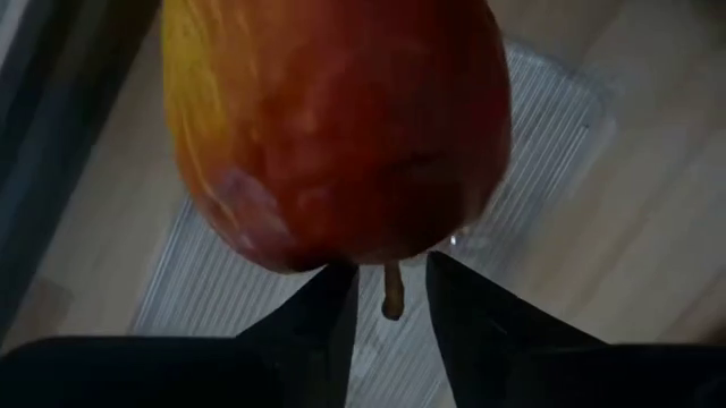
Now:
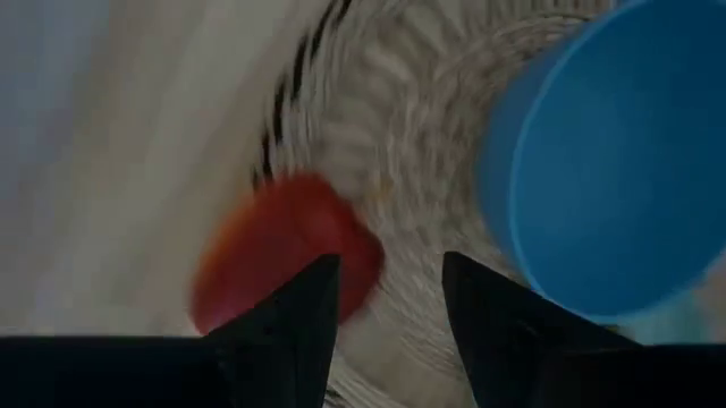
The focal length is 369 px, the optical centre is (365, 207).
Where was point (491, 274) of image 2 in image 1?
on the gripper
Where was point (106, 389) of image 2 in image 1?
on the gripper
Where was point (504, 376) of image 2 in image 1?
on the gripper
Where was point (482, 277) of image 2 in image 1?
on the gripper
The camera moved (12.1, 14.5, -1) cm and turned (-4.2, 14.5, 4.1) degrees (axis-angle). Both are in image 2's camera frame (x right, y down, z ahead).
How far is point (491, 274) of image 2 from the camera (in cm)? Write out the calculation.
Same point in image 1: it moves with the camera, so can't triangulate
Estimated depth ~ 8.8 cm
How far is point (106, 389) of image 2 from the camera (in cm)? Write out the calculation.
Same point in image 1: it moves with the camera, so can't triangulate
Estimated depth ~ 3.5 cm
